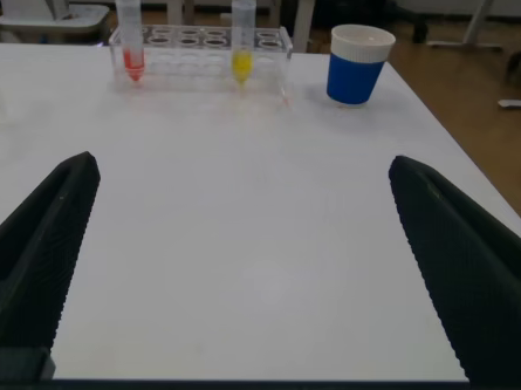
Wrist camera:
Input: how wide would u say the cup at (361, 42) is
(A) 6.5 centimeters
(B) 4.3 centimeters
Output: (A)
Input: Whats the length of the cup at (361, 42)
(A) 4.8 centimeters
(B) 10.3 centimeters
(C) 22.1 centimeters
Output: (B)
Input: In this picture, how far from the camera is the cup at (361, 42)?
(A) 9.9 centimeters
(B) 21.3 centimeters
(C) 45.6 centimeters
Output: (C)
